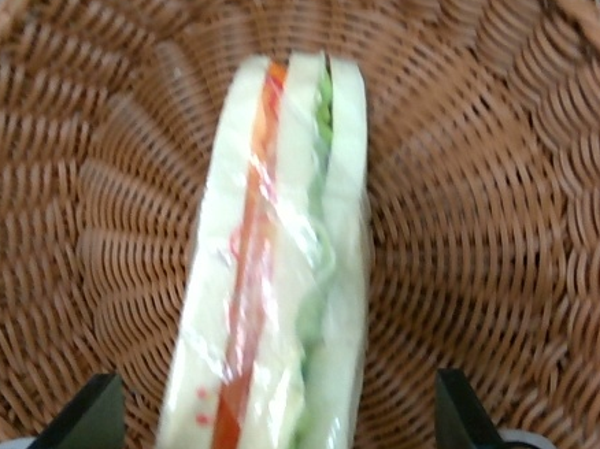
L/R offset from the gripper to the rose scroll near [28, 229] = No rose scroll in this image
gripper line-up move for the sandwich near [277, 301] = 0.002m right, then 0.025m up
